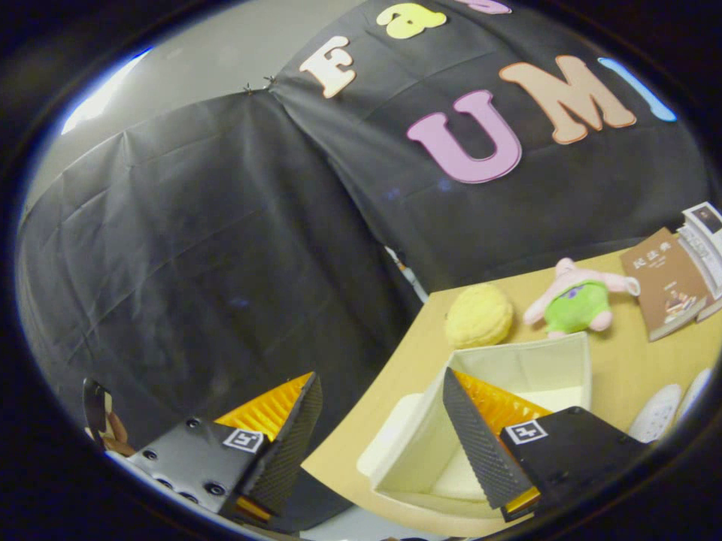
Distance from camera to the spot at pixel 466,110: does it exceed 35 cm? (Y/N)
Y.

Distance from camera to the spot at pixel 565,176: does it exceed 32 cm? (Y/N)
Y.

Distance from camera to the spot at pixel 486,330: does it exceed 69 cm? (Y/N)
N.

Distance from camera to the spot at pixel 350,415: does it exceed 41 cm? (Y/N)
Y.

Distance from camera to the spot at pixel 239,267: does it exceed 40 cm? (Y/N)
Y.

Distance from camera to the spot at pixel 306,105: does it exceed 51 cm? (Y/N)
Y.

